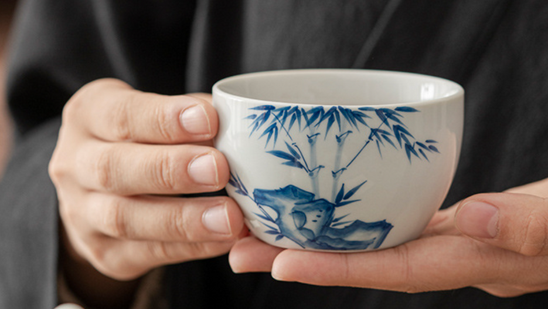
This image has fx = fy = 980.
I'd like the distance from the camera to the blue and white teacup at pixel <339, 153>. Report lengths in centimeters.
Somewhere near 33 cm.

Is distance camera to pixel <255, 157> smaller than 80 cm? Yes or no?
Yes.

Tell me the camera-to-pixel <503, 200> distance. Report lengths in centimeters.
Its depth is about 35 cm.

